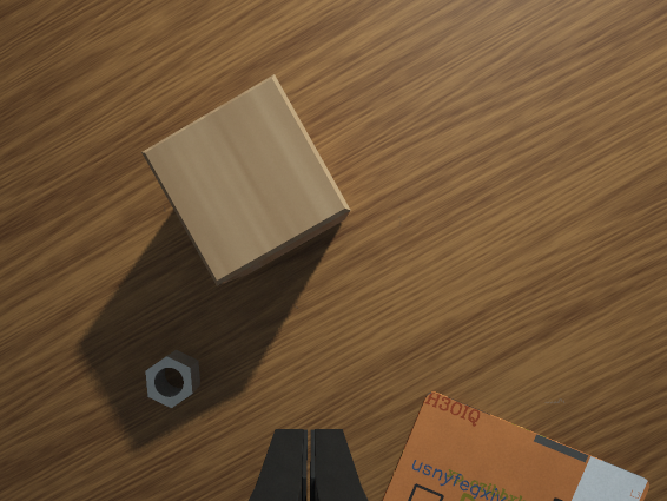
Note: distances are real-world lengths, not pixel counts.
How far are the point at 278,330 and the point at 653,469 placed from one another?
5.70 inches

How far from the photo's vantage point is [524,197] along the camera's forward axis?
13.7 centimetres

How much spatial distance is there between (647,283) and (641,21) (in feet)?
0.304

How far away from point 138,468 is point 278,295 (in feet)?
0.279

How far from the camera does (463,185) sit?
13.7cm

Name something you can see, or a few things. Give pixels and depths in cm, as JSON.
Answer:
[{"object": "card", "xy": [501, 481], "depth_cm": 13.8}, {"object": "nut", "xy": [160, 382], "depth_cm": 13.2}, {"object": "cube", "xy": [246, 182], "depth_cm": 9.5}]

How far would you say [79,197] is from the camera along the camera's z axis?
5.31 inches

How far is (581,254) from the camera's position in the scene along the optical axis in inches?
5.42

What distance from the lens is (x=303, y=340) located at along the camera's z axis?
0.137 m

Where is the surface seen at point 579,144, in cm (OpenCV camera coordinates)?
(8.8, -3.8, 13.7)

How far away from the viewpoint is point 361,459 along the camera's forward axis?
13.8 cm

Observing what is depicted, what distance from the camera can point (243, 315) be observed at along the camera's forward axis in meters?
0.136

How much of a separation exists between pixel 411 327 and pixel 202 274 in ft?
0.262

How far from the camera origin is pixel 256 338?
0.448 ft

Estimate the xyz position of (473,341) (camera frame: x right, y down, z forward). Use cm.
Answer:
(5.1, 3.3, 13.7)
